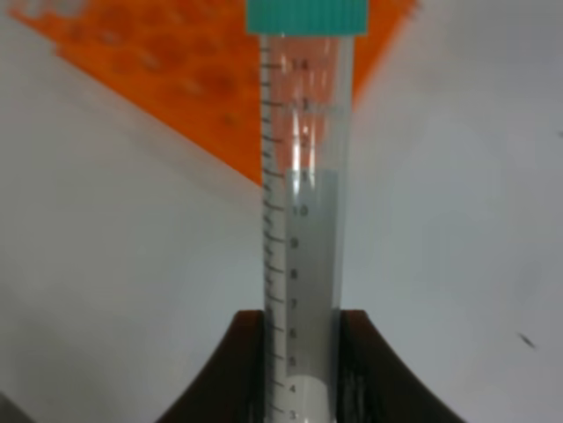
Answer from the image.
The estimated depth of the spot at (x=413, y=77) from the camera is 14.4 inches.
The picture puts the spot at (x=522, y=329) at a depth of 12.9 inches.
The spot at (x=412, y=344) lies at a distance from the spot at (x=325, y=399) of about 9.5 inches.
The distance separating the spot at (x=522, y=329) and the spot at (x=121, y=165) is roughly 11.1 inches.
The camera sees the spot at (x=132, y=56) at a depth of 12.8 inches.
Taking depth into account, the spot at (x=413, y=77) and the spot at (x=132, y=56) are 7.3 inches apart.
